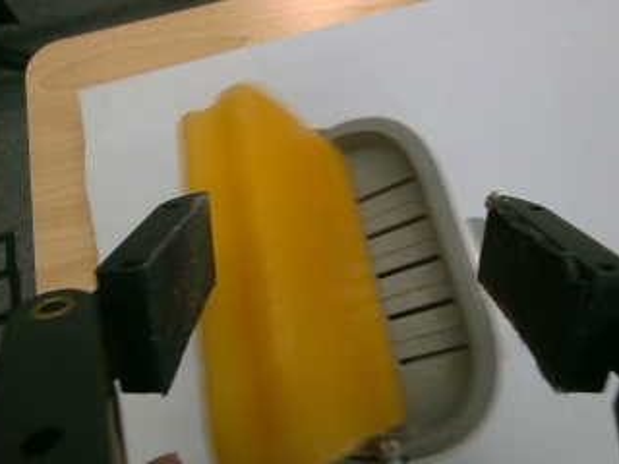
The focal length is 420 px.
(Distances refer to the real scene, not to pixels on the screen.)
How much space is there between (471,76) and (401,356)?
0.168 meters

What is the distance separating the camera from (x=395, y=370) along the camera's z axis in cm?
15.4

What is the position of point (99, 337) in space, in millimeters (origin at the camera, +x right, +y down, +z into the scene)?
(-33, 16, 66)

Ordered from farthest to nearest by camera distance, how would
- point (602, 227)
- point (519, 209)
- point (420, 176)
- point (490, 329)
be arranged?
point (602, 227) → point (420, 176) → point (490, 329) → point (519, 209)

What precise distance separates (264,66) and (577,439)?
0.242 m

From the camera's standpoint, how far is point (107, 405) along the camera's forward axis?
5.4 centimetres

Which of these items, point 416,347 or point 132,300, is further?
point 416,347

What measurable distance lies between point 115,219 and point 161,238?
0.509 feet

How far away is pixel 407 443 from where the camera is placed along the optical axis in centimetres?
14.4

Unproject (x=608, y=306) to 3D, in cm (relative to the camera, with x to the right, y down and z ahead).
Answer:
(5.2, 1.3, 7.1)

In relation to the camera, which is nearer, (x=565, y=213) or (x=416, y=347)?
(x=416, y=347)

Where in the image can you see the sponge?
[293, 290]

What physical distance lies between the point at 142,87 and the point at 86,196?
70 millimetres

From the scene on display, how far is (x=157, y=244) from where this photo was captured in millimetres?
80

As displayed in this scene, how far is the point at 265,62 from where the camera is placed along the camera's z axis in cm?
24.6

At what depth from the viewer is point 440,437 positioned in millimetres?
144

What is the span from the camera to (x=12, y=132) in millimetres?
1060

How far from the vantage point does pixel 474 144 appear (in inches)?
8.75
